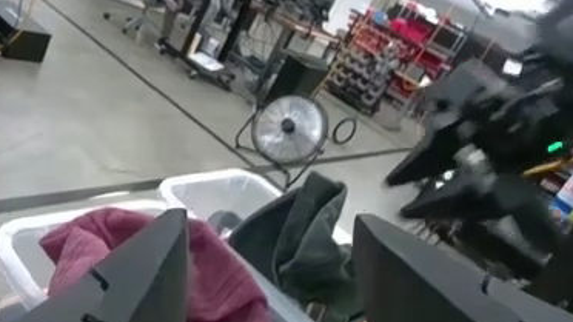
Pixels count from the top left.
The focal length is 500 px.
Prompt: From this vantage point, how far off is the surface at <353, 153>?
a. 7.94 m
b. 3.63 m
Response: b

Prompt: Depth-wise, the surface at <314, 2> or the surface at <535, 167>: which comes first?
a. the surface at <314, 2>
b. the surface at <535, 167>
Response: b

Prompt: Is the surface at <68, 316> more than 0.12 m from where the picture was taken?
a. No
b. Yes
Response: a

Prompt: Checking: how far is the surface at <182, 36> from my camera right now?
a. 3.96 m
b. 6.96 m
Response: a

Prompt: Give me the depth of the surface at <253, 279>.
a. 0.40 m
b. 0.64 m
Response: a

Prompt: Does the surface at <140, 25> fall at a range of less than 9.6 m from the camera?
a. Yes
b. No
Response: a

